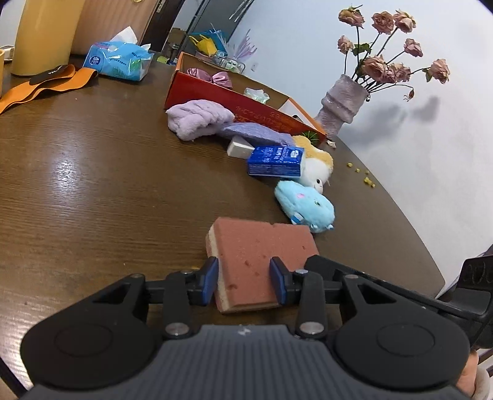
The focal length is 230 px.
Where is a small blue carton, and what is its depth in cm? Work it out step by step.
Location: (275, 161)
Opposite edges: (247, 159), (301, 164)
Span in pixels = √((301 − 247)² + (164 − 159)²) = 54 px
Actual span ≈ 7.6 cm
Depth = focal length × actual span ÷ span in pixels = 230 × 7.6 ÷ 54 = 32.4 cm
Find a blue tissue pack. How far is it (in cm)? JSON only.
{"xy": [118, 60], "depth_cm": 32.9}
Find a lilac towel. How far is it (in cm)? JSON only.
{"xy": [200, 118], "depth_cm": 29.8}
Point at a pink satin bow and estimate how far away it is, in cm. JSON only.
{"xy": [215, 77], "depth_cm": 48.5}
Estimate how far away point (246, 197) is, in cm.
28.7
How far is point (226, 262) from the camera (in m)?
0.155
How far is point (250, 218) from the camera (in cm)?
26.2
